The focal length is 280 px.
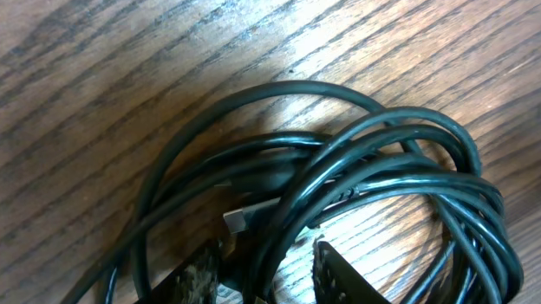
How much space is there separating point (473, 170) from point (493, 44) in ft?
0.150

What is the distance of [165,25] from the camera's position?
7.6 cm

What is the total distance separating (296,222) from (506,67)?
0.322 ft

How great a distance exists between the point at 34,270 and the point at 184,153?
5.8 cm

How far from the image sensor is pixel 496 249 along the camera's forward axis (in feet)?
0.326

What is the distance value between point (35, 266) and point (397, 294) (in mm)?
135

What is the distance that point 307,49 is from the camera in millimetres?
86

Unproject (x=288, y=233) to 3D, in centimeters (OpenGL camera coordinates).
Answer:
(0.5, -2.5, -8.5)

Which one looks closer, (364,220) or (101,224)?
(101,224)

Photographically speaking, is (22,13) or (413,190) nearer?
(22,13)

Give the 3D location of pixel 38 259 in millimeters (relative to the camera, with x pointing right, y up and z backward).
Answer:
(-70, -33, -84)

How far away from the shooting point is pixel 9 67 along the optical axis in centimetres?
7.1

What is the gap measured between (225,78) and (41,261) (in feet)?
0.258

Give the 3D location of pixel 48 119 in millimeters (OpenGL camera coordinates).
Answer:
(-60, 9, -76)

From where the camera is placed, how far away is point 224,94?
84 millimetres

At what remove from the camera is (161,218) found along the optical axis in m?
0.086

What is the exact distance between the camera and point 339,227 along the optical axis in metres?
0.105

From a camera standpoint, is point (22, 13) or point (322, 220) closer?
point (22, 13)

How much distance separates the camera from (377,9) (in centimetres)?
8.8

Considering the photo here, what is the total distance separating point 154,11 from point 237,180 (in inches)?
2.06

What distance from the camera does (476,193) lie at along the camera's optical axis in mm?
97

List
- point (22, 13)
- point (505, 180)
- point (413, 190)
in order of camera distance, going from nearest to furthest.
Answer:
point (22, 13) → point (413, 190) → point (505, 180)

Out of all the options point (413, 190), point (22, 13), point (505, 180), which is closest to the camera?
point (22, 13)
